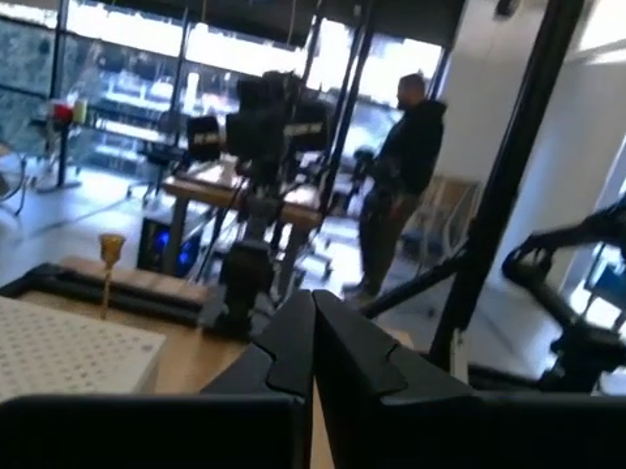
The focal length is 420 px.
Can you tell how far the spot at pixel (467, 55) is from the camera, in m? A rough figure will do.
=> It's roughly 4.08m from the lens.
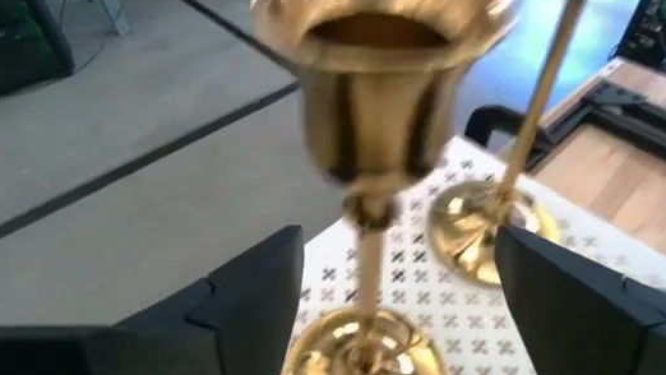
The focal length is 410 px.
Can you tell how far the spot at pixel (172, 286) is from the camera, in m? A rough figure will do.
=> It's roughly 1.36m from the lens.
